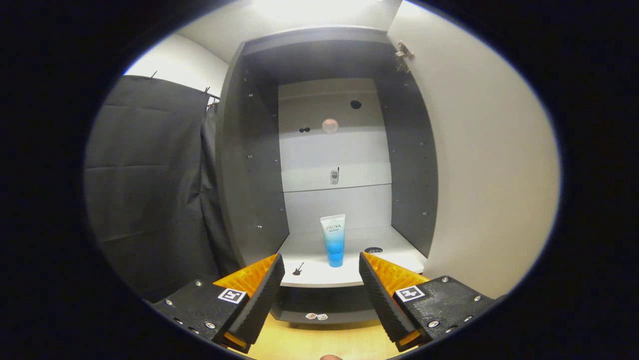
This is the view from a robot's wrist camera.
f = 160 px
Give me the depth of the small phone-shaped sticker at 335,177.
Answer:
Its depth is about 492 millimetres.
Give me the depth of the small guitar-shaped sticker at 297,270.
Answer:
Its depth is about 260 millimetres.
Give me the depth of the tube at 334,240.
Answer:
Its depth is about 281 millimetres.
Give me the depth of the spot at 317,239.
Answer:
Its depth is about 423 millimetres.
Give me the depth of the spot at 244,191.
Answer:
Its depth is about 273 millimetres.
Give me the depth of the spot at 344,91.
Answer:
Its depth is about 474 millimetres.
